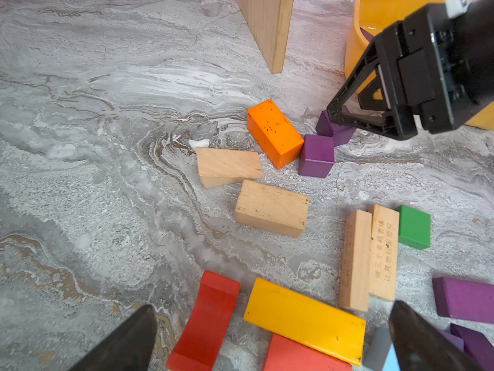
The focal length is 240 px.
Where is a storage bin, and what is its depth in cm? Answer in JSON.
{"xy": [374, 5], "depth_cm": 33.4}
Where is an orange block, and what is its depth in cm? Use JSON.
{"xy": [275, 133], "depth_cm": 23.3}
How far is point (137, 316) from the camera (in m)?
0.09
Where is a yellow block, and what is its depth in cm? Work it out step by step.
Location: (304, 321)
Opposite edges: (249, 298), (363, 343)
Size in pixels = sqrt((363 - 249)^2 + (343 - 298)^2) = 123 px
Physical size ≈ 9.0 cm
Distance = focal length * physical size / size in pixels = 240 * 9.0 / 123 = 17.6 cm
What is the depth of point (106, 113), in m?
0.26
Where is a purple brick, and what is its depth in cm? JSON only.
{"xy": [342, 134], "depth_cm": 25.0}
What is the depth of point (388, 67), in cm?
14.9
